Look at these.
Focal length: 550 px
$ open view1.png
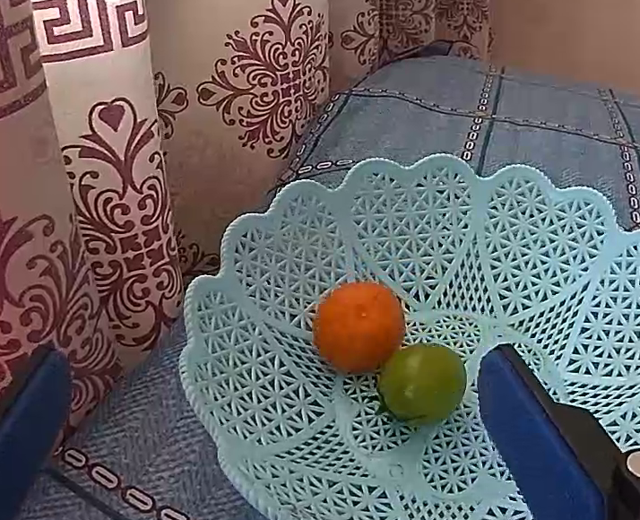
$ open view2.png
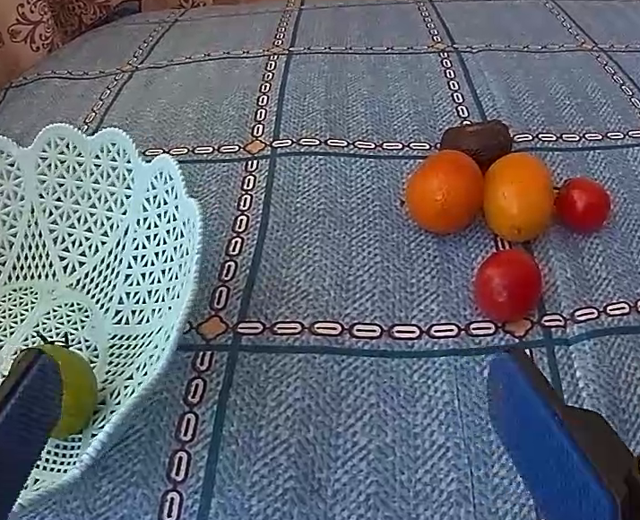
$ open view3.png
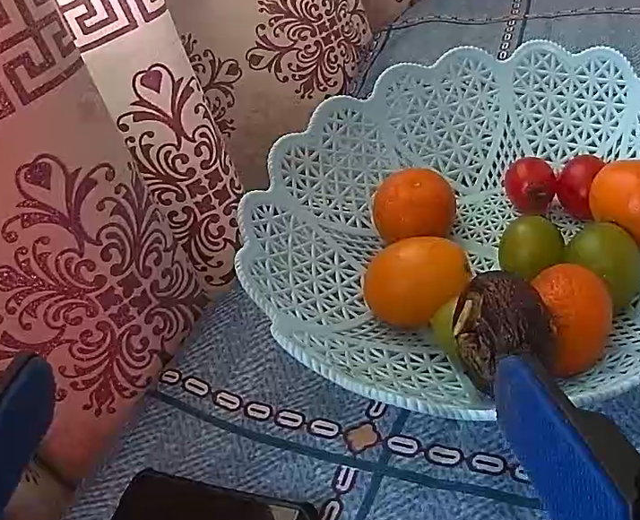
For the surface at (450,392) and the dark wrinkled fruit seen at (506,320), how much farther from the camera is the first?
roughly 2.5 cm
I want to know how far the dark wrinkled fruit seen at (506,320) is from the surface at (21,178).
roughly 17.6 cm
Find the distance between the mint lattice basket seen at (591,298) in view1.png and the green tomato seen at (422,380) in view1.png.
roughly 10.6 cm
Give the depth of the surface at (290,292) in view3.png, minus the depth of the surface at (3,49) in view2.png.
-23.3 cm
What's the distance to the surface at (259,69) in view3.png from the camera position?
roughly 43.6 cm
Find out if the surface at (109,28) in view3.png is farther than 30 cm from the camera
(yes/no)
no
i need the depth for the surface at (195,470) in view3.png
roughly 20.5 cm
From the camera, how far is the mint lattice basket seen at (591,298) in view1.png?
roughly 24.3 cm
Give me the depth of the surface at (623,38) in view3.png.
roughly 33.4 cm
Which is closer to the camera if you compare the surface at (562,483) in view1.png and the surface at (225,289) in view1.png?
the surface at (562,483) in view1.png
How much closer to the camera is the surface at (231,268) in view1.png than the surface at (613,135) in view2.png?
7.1 cm
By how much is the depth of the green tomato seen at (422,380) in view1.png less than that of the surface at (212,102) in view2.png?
15.2 cm
